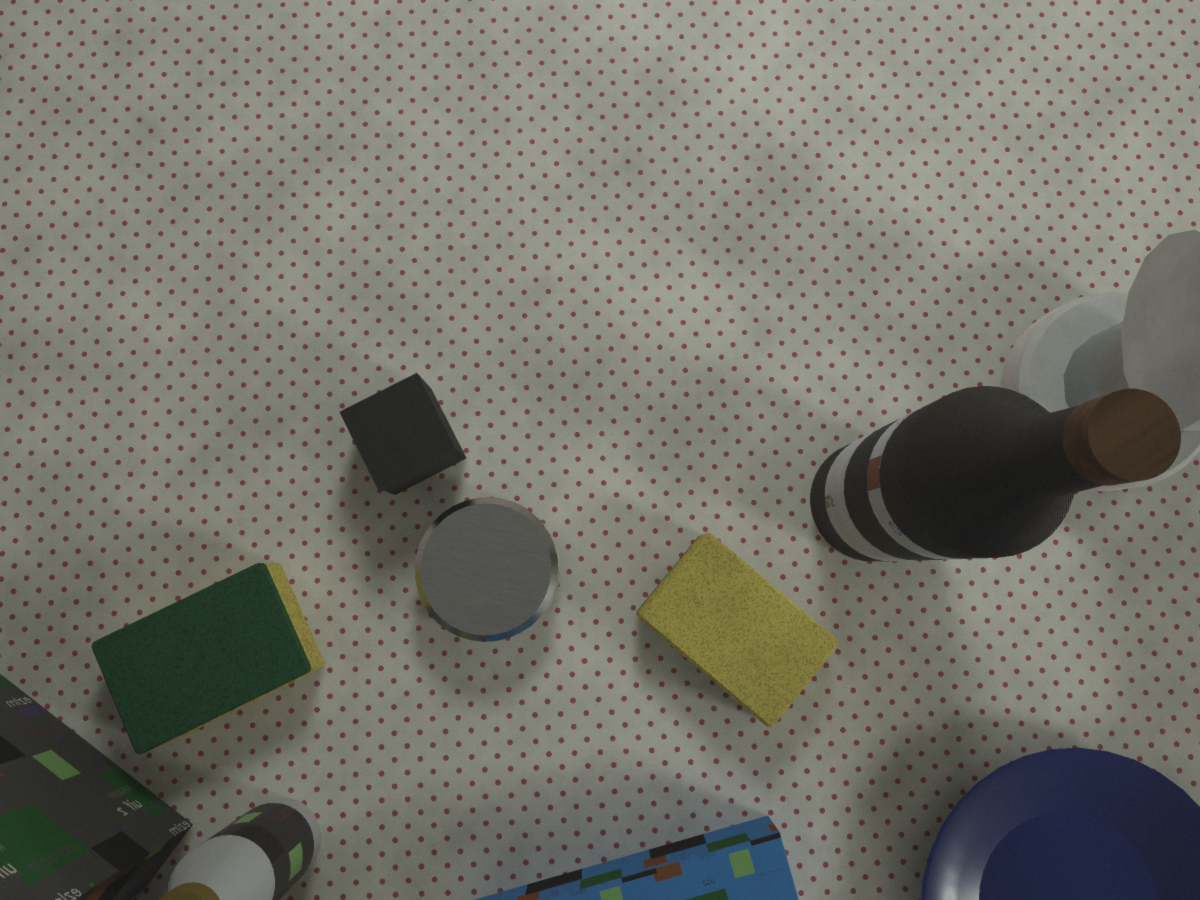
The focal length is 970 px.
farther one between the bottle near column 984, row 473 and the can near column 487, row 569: the can
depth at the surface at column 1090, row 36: 648 mm
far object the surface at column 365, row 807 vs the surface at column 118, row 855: the surface at column 365, row 807
